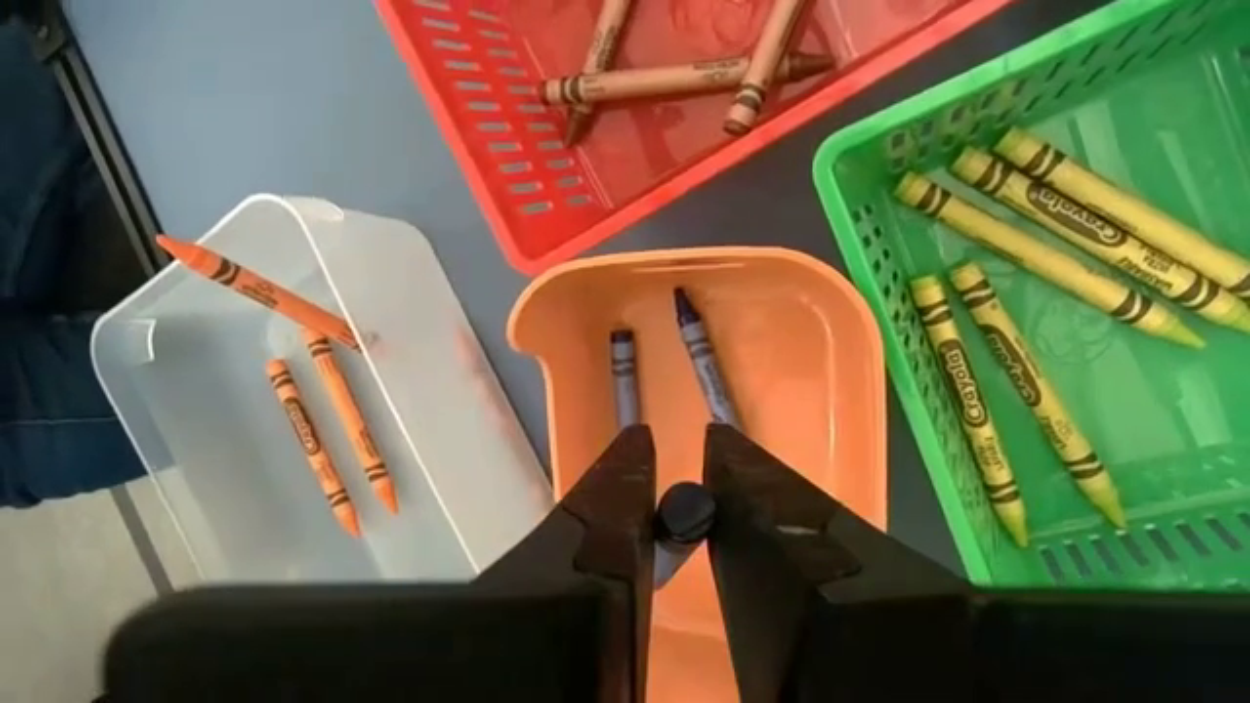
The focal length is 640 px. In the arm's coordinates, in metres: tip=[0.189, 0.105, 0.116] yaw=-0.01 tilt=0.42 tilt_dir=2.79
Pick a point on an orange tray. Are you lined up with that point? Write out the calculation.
Orange tray: at (821, 393)
Going straight down, the gripper lands at: (784, 335)
Offset right in the image ≈ 0.013 m
Offset up in the image ≈ -0.019 m
Image right, in the arm's axes = (cos(yaw), sin(yaw)) = (cos(-0.01), sin(-0.01)) = (1.000, -0.010)
Image up, in the arm's axes = (-sin(yaw), cos(yaw)) = (0.010, 1.000)
Move = offset right · image right + offset up · image up = 0.013 · (1.000, -0.010) + (-0.019) · (0.010, 1.000) = (0.013, -0.019) m
Target = tip + move = (0.189, 0.105) + (0.013, -0.019) = (0.202, 0.086) m
Distance to move = √(0.013² + (-0.019)²) = 0.023 m
Lined up (within 0.02 m)? 0.023 ≥ 0.02, so no
